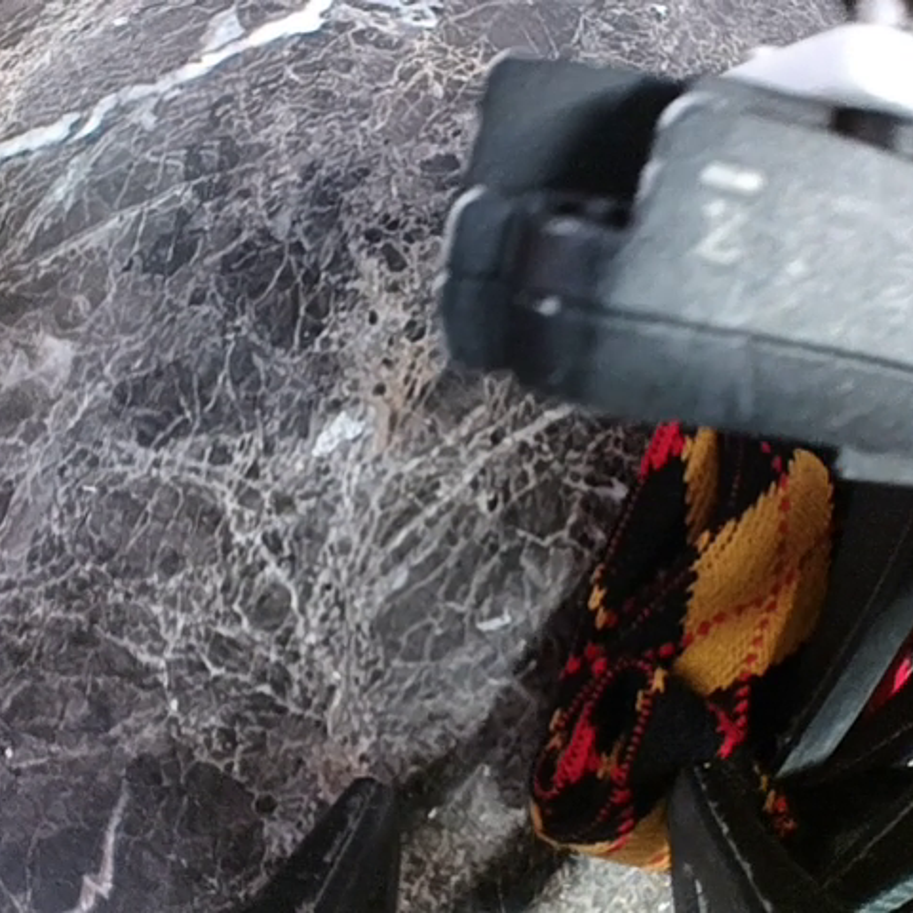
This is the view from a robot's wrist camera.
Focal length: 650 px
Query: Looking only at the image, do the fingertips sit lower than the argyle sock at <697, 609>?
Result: Yes.
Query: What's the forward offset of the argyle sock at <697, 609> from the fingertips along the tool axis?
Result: Something like 0.02m.
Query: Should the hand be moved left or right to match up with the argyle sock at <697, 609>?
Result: Right, no doubt.
